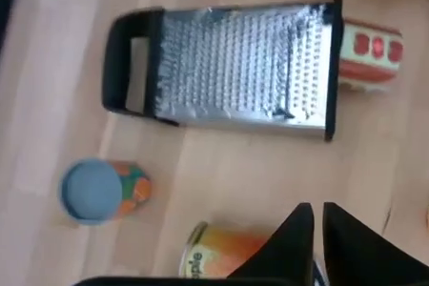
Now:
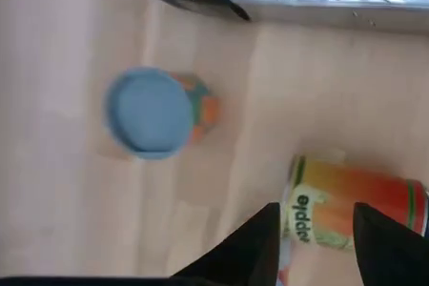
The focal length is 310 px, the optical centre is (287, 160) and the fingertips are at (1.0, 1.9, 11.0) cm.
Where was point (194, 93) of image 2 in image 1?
[130, 177]
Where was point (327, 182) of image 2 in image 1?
[218, 243]
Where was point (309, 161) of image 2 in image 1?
[209, 227]
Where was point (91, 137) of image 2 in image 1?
[49, 209]
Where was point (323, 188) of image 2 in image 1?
[214, 247]
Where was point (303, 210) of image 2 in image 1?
[197, 265]
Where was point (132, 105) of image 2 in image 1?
[79, 185]
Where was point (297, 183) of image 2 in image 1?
[195, 243]
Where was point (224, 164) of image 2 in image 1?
[154, 229]
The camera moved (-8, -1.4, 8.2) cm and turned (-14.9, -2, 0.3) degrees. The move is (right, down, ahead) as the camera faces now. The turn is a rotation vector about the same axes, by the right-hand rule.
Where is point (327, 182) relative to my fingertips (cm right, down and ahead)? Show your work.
In image 1: (218, 243)
Lens distortion: small
Without the rotation = (218, 243) rotated by (14.9, 2, -0.3) degrees = (232, 161)
Shift in x = 232 - 327 = -95 px
Pixels from centre = 232 - 287 = -55 px
Depth = (focal length × move right - pixels from centre × move ahead) / shift = (310 × (-8) - (-55) × 8.2) / (-95) = (-2480 - (-451)) / (-95) = -2029 / (-95) = 21.4 cm
Right of the camera = (x - centre x) × depth / focal length = (327 - 287) × 21.4 / 310 = 2.8 cm
Down from the camera = (y - centre y) × depth / focal length = (182 - 160) × 21.4 / 310 = 1.5 cm
Offset = (right, down, depth) - fingertips = (2.8, 1.5, 21.4) - (1.0, 1.9, 11.0) = (1.8, -0.4, 10.4) cm
Between the fingers? no
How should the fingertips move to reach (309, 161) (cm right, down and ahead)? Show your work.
In image 1: (209, 227)
Lens distortion: small
Without the rotation = (209, 227) rotated by (14.9, 2, -0.3) degrees = (222, 146)
Shift in x = 222 - 309 = -87 px
Pixels from centre = 222 - 287 = -65 px
Depth = (focal length × move right - pixels from centre × move ahead) / shift = (310 × (-8) - (-65) × 8.2) / (-87) = (-2480 - (-533)) / (-87) = -1947 / (-87) = 22.4 cm
Right of the camera = (x - centre x) × depth / focal length = (309 - 287) × 22.4 / 310 = 1.6 cm
Down from the camera = (y - centre y) × depth / focal length = (161 - 160) × 22.4 / 310 = 0.1 cm
Offset = (right, down, depth) - fingertips = (1.6, 0.1, 22.4) - (1.0, 1.9, 11.0) = (0.6, -1.8, 11.4) cm
Between the fingers? no
